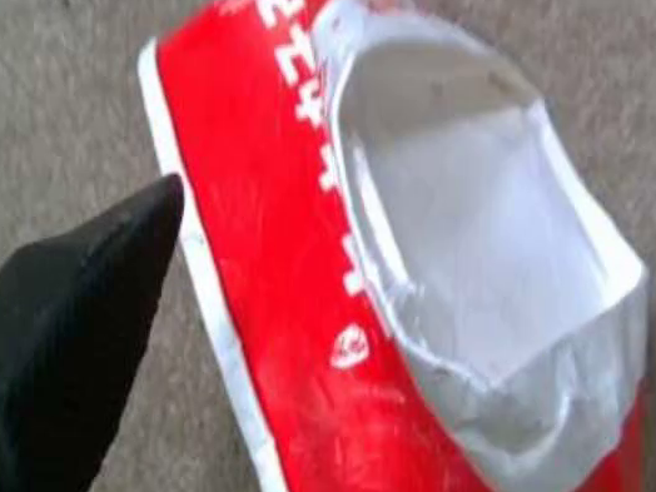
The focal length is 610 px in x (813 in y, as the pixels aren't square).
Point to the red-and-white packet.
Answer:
(394, 286)

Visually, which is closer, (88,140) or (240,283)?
(240,283)

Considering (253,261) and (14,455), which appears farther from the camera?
(253,261)

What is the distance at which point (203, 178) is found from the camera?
0.148 m

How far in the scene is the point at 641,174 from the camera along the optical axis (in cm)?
15.9

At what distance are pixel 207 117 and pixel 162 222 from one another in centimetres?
4.3

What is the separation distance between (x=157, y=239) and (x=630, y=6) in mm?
138

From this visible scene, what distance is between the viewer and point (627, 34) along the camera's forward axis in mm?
164

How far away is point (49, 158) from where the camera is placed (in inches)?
7.31

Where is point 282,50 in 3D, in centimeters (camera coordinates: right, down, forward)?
(-1.1, -3.5, 14.4)

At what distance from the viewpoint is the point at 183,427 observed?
16.4 centimetres

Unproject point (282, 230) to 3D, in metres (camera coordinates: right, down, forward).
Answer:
(-0.010, -0.003, 0.139)

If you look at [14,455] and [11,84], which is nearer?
[14,455]

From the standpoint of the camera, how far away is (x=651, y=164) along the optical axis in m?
0.159

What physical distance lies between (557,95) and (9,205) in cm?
15.9

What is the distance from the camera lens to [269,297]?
139mm

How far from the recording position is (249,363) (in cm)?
14.1
